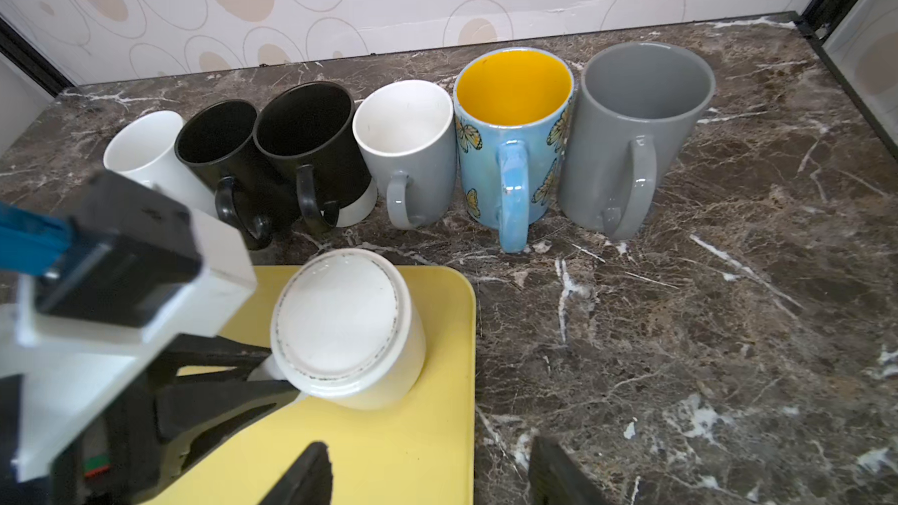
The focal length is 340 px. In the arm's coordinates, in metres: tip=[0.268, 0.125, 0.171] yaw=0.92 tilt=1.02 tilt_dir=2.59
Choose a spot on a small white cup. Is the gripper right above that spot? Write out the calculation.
Small white cup: pixel (347, 337)
Going straight down, the gripper lands at: (466, 470)
Error right in the image ≈ -0.055 m
Error up in the image ≈ 0.059 m
Image right, in the arm's axes = (cos(yaw), sin(yaw)) = (cos(0.92), sin(0.92)) = (0.606, 0.796)
Image up, in the arm's axes = (-sin(yaw), cos(yaw)) = (-0.796, 0.606)
Move = error right × image right + error up × image up = -0.055 × (0.606, 0.796) + 0.059 × (-0.796, 0.606) = (-0.080, -0.008) m
Target = tip + move = (0.268, 0.125) + (-0.080, -0.008) = (0.188, 0.117) m
Distance to move = √((-0.080)² + (-0.008)²) = 0.080 m
Lined up (within 0.02 m)? 0.080 ≥ 0.02, so no
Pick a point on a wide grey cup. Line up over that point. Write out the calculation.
Wide grey cup: pixel (646, 84)
Going straight down, the gripper lands at: (466, 470)
Error right in the image ≈ 0.159 m
Error up in the image ≈ 0.234 m
Image right, in the arm's axes = (cos(yaw), sin(yaw)) = (cos(0.92), sin(0.92)) = (0.606, 0.796)
Image up, in the arm's axes = (-sin(yaw), cos(yaw)) = (-0.796, 0.606)
Move = error right × image right + error up × image up = 0.159 × (0.606, 0.796) + 0.234 × (-0.796, 0.606) = (-0.090, 0.268) m
Target = tip + move = (0.268, 0.125) + (-0.090, 0.268) = (0.178, 0.393) m
Distance to move = √((-0.090)² + 0.268²) = 0.283 m
Already lined up (within 0.02 m)? 0.283 ≥ 0.02, so no
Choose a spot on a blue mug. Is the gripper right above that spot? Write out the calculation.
Blue mug: pixel (517, 84)
Going straight down, the gripper lands at: (466, 470)
Error right in the image ≈ 0.064 m
Error up in the image ≈ 0.252 m
Image right, in the arm's axes = (cos(yaw), sin(yaw)) = (cos(0.92), sin(0.92)) = (0.606, 0.796)
Image up, in the arm's axes = (-sin(yaw), cos(yaw)) = (-0.796, 0.606)
Move = error right × image right + error up × image up = 0.064 × (0.606, 0.796) + 0.252 × (-0.796, 0.606) = (-0.162, 0.204) m
Target = tip + move = (0.268, 0.125) + (-0.162, 0.204) = (0.106, 0.329) m
Distance to move = √((-0.162)² + 0.204²) = 0.260 m
Lined up (within 0.02 m)? 0.260 ≥ 0.02, so no
